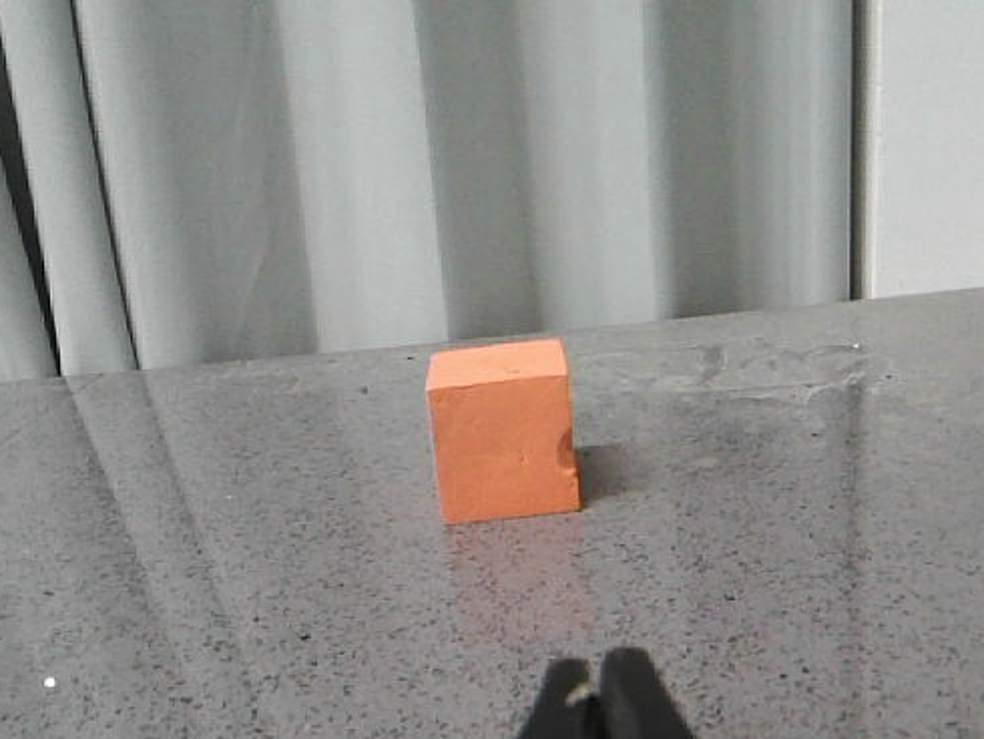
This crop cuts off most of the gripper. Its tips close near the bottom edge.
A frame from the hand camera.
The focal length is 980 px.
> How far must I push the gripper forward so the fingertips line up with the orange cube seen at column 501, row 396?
Roughly 27.8cm.
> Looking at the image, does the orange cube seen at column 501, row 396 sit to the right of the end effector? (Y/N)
N.
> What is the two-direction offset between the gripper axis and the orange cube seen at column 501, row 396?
Left 4.0cm, then down 4.3cm.
